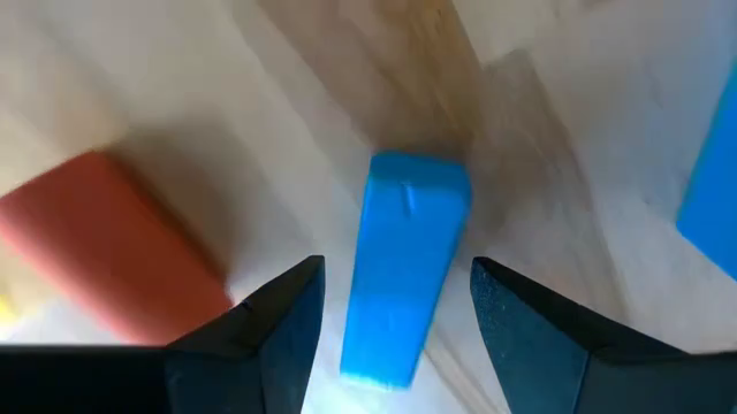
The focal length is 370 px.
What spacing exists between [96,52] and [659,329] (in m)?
0.172

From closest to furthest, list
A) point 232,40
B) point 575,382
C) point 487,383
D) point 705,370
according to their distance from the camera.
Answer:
point 705,370 → point 575,382 → point 232,40 → point 487,383

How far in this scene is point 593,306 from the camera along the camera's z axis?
0.360ft

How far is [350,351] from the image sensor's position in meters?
0.108

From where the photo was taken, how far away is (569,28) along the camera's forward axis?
76 mm

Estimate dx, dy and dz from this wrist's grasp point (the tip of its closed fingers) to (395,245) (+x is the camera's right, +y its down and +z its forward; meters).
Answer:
(-0.004, -0.011, -0.022)

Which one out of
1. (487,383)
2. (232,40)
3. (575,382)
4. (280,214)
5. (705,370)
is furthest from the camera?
(487,383)

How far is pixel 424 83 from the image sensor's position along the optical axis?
0.085 metres

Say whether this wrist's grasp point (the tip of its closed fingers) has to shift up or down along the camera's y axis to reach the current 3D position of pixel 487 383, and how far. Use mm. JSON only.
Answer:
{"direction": "down", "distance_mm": 42}

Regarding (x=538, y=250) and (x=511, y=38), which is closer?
(x=511, y=38)

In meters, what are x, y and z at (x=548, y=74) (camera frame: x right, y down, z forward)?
(0.039, -0.030, 0.081)

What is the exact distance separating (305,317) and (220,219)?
45mm

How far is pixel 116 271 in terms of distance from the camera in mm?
93

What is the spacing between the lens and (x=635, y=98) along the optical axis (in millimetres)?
81

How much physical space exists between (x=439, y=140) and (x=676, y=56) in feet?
0.168

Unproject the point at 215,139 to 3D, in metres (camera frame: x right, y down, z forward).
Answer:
(-0.041, -0.019, 0.097)

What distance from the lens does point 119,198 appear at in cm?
9.5

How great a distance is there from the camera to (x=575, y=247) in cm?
10.1

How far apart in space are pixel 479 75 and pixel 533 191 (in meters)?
0.033

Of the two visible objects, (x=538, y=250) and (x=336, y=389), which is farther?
(x=336, y=389)

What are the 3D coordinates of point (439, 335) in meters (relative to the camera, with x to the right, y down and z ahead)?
(0.022, 0.041, 0.122)

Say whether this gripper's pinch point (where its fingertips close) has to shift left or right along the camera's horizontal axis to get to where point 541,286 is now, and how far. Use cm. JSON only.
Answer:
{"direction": "right", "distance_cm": 2.9}

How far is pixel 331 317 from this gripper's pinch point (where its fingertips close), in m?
0.032

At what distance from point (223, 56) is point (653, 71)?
0.313 feet

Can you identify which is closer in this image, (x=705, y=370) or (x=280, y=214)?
(x=705, y=370)

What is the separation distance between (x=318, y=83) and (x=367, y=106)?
0.50 inches

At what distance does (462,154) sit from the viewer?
0.302 feet
